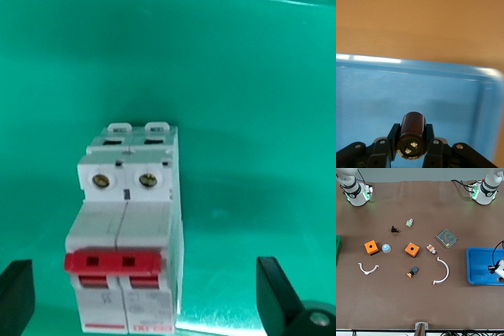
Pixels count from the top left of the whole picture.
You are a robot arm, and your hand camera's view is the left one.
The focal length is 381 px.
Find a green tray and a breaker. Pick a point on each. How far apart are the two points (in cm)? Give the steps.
Green tray: at (296, 86), depth ≈ 16.7 cm
Breaker: at (124, 228), depth ≈ 13.1 cm
Gap across the image ≈ 8.9 cm
Depth gap = 16.7 - 13.1 = 3.6 cm
Distance = sqrt(gap across the image^2 + depth gap^2) = sqrt(8.9^2 + 3.6^2) = 9.6 cm
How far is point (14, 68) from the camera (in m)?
0.173
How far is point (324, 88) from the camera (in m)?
0.166
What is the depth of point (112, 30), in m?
0.163
